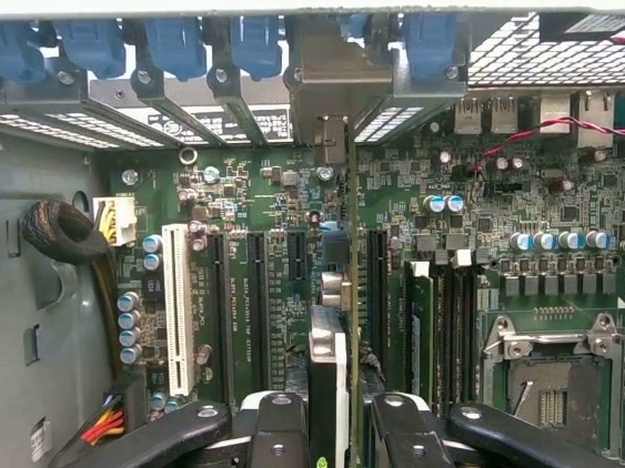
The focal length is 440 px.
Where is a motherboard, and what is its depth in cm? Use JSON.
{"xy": [253, 193], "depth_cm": 22.6}
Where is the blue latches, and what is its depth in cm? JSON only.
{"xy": [175, 43], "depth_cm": 10.0}
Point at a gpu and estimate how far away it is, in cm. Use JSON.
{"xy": [329, 393], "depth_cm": 12.8}
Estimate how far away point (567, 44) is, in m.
0.138
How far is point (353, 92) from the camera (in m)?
0.122
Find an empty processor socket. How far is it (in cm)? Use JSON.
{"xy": [547, 387], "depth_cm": 23.3}
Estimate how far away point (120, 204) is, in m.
0.207
